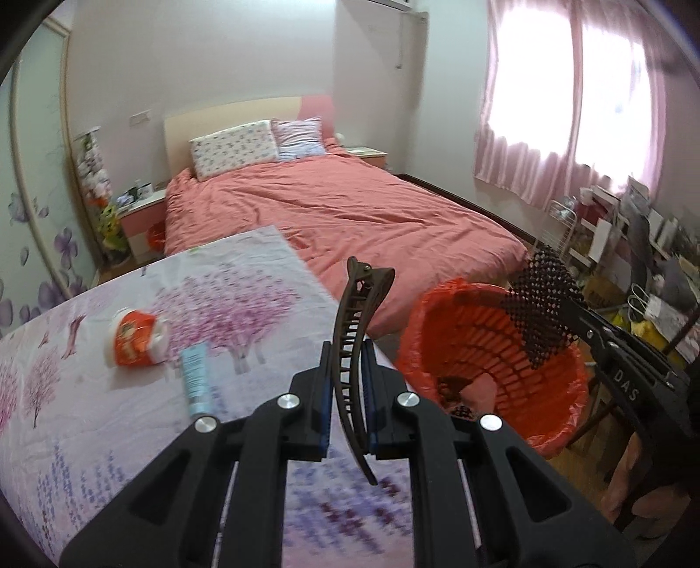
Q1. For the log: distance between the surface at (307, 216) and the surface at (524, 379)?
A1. 1.05 m

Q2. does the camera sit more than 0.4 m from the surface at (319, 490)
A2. no

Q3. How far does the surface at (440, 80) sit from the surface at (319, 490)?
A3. 3.27 m

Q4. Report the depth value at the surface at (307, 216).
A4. 1.17 m

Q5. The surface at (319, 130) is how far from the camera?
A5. 2.11 m

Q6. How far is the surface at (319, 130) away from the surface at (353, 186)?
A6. 1.05 m

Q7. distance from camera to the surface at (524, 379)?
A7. 0.39 m

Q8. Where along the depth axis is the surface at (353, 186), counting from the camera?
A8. 1.49 m

